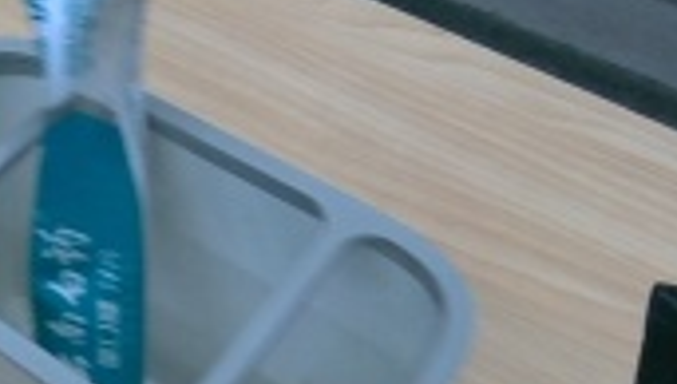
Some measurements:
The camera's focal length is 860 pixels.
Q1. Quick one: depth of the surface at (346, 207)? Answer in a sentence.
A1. In camera coordinates, the surface at (346, 207) has a depth of 199 millimetres.

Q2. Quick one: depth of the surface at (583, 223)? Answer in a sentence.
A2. In camera coordinates, the surface at (583, 223) has a depth of 365 millimetres.

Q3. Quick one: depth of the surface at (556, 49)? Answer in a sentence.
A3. In camera coordinates, the surface at (556, 49) has a depth of 1375 millimetres.

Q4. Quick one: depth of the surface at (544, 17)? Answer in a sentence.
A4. In camera coordinates, the surface at (544, 17) has a depth of 1421 millimetres.

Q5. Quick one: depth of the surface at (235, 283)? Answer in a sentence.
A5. In camera coordinates, the surface at (235, 283) has a depth of 233 millimetres.

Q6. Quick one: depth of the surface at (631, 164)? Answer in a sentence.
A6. In camera coordinates, the surface at (631, 164) has a depth of 391 millimetres.

